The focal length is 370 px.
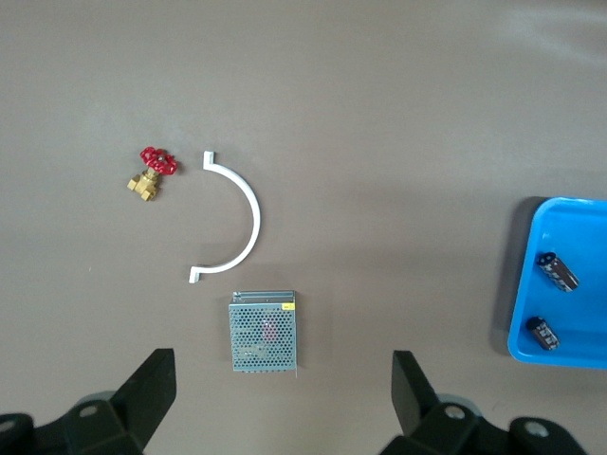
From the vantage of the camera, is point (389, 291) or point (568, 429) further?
point (568, 429)

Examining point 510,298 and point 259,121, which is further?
point 510,298

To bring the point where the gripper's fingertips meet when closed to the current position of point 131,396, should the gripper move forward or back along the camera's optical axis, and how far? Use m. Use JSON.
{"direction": "back", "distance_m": 0.049}

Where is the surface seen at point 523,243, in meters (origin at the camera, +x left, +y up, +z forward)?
(-0.341, -0.018, 0.575)

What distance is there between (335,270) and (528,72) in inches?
16.02

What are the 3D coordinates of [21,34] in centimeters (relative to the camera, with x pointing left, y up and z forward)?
(39.8, 27.5, 51.1)

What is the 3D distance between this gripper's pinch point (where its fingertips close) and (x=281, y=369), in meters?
0.432

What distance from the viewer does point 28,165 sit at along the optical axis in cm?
54.2

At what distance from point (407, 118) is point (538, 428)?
19.78 inches

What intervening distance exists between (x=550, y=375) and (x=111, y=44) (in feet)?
2.830

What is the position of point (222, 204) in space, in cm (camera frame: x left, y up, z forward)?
(12.7, 4.1, 55.7)

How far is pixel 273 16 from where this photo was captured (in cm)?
51.1

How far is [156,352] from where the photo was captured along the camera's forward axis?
0.472 ft

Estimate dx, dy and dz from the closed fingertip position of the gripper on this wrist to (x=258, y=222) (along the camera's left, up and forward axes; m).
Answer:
(0.060, 0.076, 0.375)

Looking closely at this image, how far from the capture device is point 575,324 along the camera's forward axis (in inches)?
23.58

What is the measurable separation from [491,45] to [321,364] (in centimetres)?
55.0

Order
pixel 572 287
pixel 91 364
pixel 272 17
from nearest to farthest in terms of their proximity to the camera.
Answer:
pixel 272 17, pixel 572 287, pixel 91 364

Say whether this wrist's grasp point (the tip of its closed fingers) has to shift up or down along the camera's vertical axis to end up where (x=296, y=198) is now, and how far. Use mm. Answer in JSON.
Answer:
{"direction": "up", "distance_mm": 112}

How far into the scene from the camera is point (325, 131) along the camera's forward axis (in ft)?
1.772

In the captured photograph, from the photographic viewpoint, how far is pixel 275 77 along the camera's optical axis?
20.70 inches

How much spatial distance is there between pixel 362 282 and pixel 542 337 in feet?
0.971

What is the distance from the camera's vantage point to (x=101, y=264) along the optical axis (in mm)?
571

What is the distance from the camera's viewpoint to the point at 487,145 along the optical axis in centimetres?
54.7

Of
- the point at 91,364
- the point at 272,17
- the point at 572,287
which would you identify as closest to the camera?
the point at 272,17

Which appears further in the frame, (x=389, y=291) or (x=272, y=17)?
(x=389, y=291)

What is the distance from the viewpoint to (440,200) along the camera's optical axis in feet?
1.839
